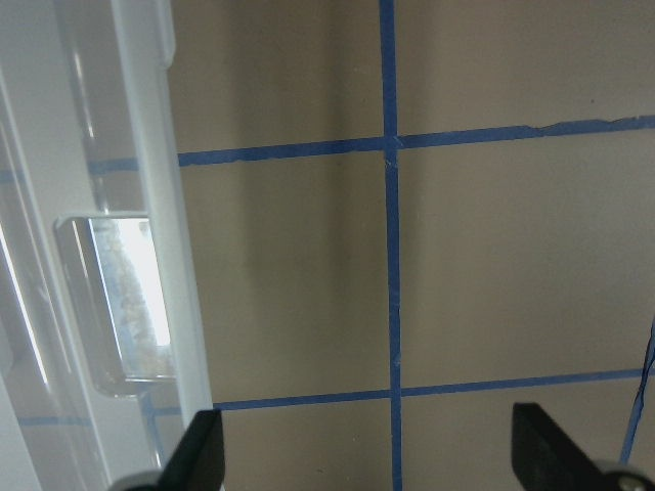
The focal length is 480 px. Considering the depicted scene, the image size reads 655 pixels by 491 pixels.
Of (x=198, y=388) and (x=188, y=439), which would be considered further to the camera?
(x=198, y=388)

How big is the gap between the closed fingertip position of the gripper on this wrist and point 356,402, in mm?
315

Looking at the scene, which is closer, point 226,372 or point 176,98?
point 176,98

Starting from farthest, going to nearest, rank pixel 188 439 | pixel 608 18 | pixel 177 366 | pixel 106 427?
pixel 608 18 > pixel 106 427 > pixel 177 366 > pixel 188 439

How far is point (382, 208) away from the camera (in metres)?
0.382

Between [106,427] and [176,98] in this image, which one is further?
[176,98]

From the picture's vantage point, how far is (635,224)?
1.293 feet

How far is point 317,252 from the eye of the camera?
396 millimetres

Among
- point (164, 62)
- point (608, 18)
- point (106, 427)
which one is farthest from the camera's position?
point (608, 18)

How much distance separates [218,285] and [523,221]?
0.852ft

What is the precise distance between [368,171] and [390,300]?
0.118m

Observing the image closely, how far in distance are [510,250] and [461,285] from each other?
1.99 inches

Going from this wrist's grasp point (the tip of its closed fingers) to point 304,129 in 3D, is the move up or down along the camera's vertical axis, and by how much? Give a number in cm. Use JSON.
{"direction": "up", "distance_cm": 14.4}

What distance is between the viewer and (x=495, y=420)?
0.475 m

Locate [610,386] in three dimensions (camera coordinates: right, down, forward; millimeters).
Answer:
(274, 137, 462)

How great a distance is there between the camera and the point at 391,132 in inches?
14.10

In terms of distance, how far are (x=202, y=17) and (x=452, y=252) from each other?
260 mm

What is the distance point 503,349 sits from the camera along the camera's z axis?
0.440 metres

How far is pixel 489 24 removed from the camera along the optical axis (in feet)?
1.083

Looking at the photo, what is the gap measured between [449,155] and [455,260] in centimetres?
9.0

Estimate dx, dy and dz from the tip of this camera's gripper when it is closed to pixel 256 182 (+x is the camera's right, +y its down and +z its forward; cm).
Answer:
(-6.9, -10.7, 21.0)

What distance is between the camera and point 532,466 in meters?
0.130

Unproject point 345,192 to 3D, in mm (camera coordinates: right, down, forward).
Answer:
(12, -42, 376)

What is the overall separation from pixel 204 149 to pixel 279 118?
0.204ft

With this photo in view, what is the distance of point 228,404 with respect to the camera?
45.7cm

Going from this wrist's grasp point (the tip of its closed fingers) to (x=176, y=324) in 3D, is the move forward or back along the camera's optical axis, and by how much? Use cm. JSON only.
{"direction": "forward", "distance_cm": 3.2}

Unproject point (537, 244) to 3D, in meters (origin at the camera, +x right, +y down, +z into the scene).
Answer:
(0.174, 0.000, 0.399)
